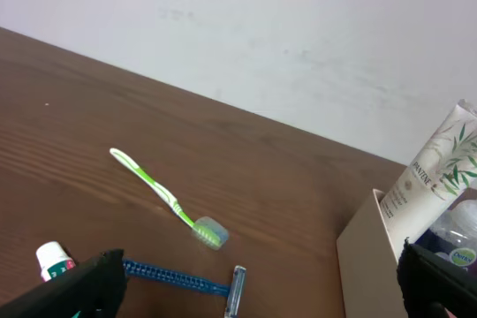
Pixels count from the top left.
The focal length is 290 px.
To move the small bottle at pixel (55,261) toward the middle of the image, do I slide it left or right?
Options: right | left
right
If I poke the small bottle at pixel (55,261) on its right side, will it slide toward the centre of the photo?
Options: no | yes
no
